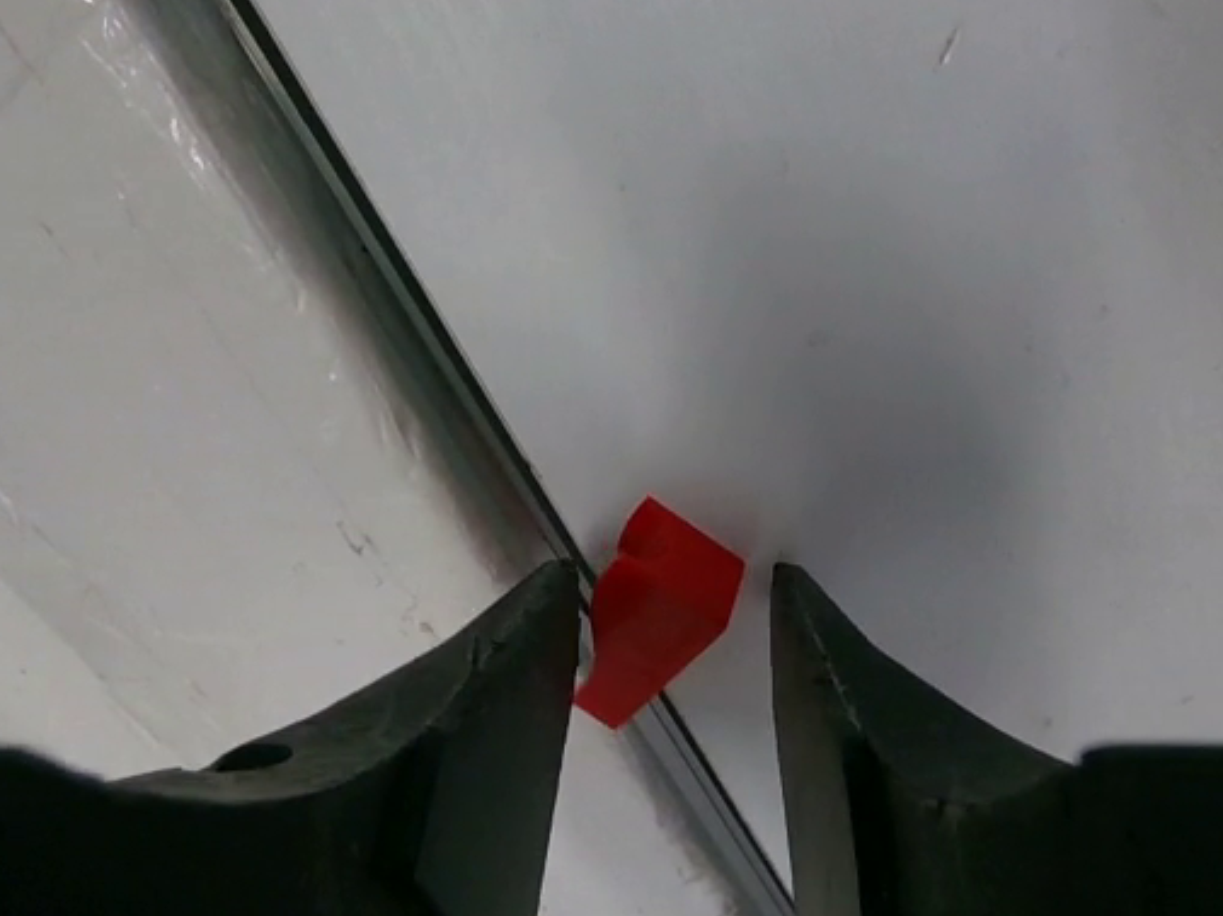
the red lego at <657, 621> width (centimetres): 1.9
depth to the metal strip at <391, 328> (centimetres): 14.0
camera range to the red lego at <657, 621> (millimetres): 143
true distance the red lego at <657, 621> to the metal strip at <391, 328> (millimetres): 59
